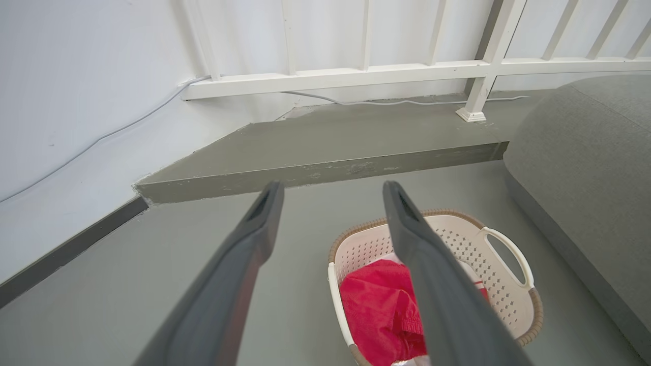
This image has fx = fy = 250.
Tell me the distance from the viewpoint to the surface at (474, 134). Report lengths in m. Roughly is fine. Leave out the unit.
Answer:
0.74
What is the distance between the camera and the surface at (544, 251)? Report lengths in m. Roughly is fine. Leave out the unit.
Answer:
0.52
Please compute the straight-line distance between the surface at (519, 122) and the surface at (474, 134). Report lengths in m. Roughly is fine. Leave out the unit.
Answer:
0.19
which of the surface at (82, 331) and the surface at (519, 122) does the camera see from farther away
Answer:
surface at (519, 122)
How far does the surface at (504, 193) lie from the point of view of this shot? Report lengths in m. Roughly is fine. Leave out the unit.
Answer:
0.65
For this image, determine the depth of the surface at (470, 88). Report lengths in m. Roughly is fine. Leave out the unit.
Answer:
0.90
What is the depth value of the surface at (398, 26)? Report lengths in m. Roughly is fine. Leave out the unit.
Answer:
0.81
